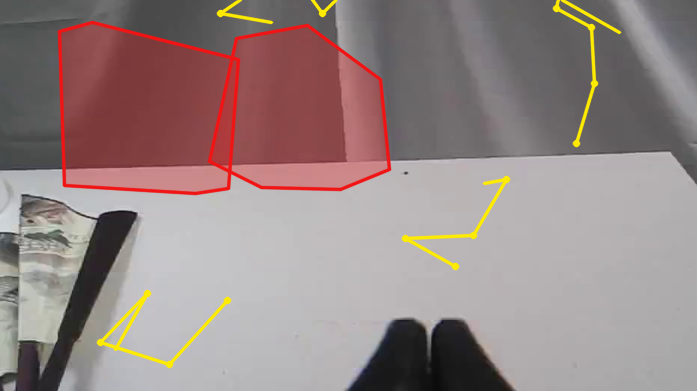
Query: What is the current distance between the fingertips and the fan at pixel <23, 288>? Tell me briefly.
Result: About 43.1 cm straight-line.
